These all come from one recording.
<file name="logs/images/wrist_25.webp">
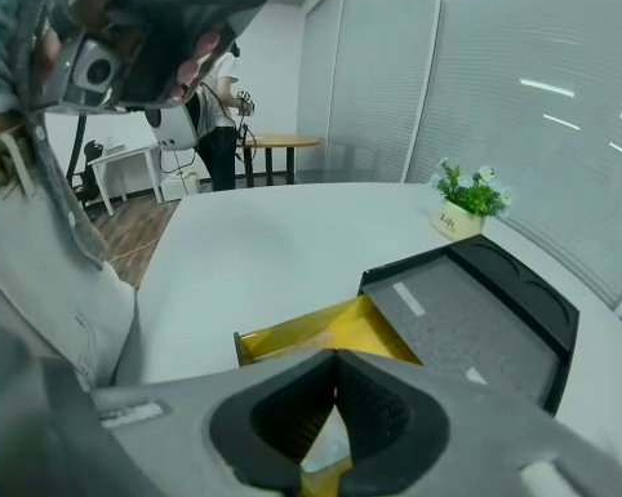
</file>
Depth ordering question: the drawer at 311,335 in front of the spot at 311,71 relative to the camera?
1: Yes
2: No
1
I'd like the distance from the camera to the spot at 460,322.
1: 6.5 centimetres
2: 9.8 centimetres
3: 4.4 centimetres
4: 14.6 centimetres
4
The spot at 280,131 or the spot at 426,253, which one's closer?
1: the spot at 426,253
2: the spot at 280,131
1
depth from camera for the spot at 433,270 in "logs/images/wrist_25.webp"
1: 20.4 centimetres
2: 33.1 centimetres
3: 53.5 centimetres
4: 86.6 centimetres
1
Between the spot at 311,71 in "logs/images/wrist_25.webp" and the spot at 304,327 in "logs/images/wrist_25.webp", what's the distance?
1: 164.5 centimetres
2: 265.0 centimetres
2
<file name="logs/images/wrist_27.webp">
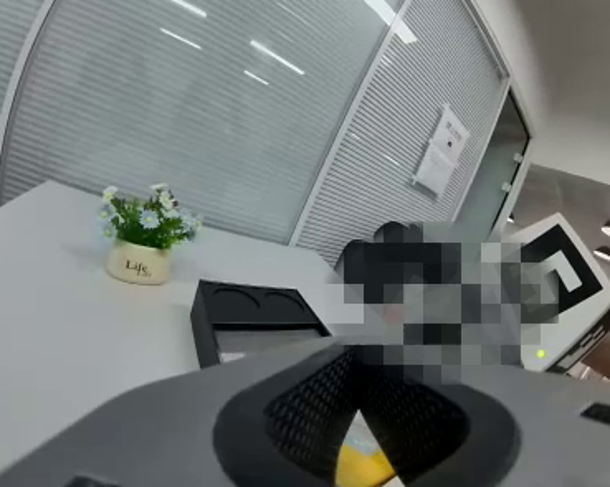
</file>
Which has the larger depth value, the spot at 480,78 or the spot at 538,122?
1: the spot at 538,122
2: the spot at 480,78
1
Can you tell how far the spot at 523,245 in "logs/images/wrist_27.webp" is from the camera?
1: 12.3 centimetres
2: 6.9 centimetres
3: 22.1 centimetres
1
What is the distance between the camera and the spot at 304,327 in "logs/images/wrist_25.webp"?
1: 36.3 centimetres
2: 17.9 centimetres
2
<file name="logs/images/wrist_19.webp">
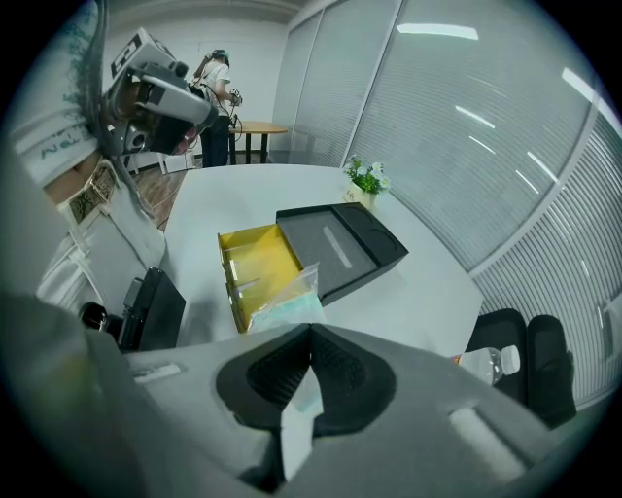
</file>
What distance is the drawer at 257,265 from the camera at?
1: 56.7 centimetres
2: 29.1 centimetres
2
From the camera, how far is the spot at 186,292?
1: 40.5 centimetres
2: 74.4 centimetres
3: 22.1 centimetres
3
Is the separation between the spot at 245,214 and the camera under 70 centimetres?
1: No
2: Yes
2
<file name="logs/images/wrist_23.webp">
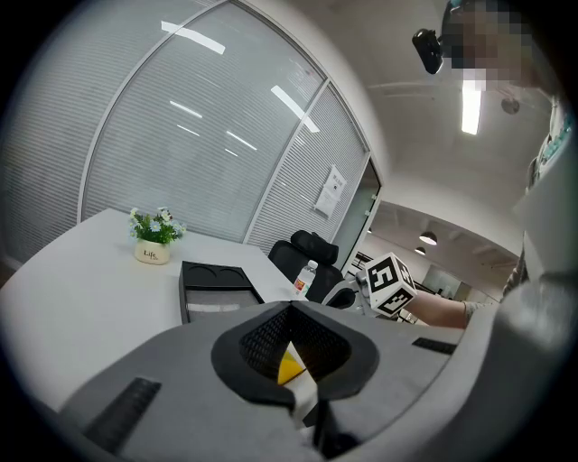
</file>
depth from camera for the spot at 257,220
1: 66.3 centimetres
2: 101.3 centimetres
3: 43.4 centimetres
2
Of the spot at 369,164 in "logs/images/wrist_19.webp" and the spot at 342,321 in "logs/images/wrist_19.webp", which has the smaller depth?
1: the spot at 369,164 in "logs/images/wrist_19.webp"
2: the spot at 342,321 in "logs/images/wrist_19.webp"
2
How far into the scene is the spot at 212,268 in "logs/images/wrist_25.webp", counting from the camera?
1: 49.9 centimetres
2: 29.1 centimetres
2
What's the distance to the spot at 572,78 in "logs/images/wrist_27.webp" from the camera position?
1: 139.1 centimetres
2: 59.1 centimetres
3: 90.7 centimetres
1
